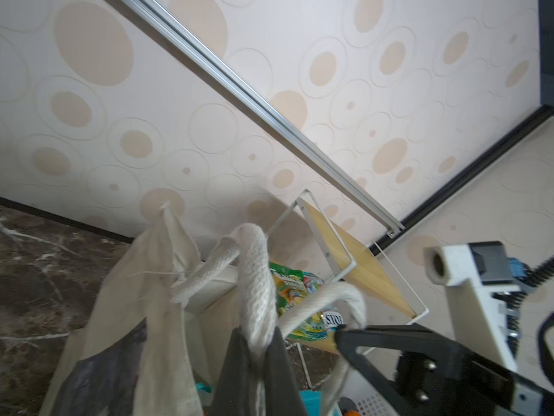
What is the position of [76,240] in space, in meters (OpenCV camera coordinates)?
(-0.413, 0.062, 0.435)

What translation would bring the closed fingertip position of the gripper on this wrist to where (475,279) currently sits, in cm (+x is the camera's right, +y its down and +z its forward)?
(16.3, 0.1, 10.2)

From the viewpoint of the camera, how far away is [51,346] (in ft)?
1.02

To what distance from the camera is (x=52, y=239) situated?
40.2 centimetres

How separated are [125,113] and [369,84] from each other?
20.23 inches

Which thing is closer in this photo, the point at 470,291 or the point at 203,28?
the point at 470,291

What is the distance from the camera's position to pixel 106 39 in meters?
0.34

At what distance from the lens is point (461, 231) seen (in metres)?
0.82

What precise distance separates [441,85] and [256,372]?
2.460 ft

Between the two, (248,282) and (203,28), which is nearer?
(248,282)

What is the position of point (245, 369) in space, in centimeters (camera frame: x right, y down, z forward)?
(-1.0, 4.6, 7.0)

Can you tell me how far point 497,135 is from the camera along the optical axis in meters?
0.80

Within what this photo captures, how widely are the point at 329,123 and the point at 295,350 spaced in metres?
0.60

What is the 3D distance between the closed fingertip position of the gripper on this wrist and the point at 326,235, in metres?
0.37

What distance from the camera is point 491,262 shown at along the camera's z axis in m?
0.20

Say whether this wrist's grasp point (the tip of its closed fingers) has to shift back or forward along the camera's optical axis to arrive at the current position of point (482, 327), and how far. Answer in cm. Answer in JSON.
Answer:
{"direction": "forward", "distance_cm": 9.6}

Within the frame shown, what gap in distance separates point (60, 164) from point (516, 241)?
3.810ft

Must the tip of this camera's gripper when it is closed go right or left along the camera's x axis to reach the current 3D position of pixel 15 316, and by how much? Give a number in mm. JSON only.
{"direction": "left", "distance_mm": 374}

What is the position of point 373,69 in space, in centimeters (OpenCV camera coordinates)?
(20.3, -27.7, 52.2)

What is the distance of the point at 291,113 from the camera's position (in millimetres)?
520

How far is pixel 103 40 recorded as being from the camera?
33.7 centimetres

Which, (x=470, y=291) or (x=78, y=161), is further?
(x=78, y=161)

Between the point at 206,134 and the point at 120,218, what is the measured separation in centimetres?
28.8

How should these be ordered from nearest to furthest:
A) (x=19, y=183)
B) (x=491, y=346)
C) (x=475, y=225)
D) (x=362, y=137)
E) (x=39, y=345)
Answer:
(x=491, y=346) → (x=39, y=345) → (x=19, y=183) → (x=362, y=137) → (x=475, y=225)

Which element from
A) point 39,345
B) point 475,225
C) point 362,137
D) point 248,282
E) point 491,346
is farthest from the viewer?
point 475,225

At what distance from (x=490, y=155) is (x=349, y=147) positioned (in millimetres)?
535

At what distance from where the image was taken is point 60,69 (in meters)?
0.34
